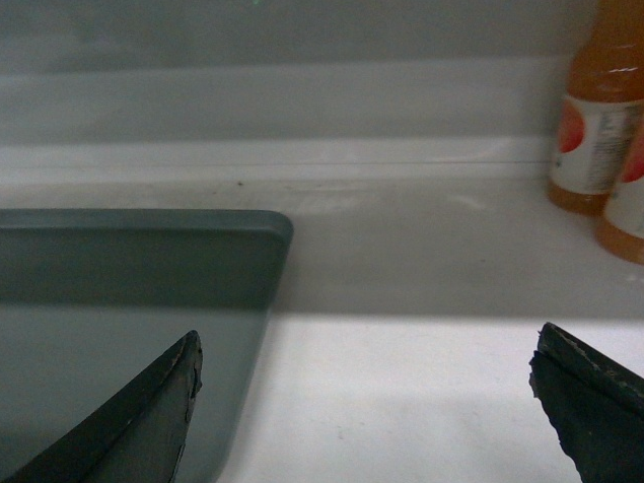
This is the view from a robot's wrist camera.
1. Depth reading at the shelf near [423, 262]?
~33.5 centimetres
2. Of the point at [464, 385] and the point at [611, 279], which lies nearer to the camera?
the point at [464, 385]
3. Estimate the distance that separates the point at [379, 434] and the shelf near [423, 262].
~15.7 centimetres
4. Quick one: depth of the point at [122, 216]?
~40.2 centimetres
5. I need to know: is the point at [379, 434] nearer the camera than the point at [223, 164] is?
yes
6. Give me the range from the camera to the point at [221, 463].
~20.7 centimetres
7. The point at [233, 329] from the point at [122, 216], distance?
~20.1 centimetres
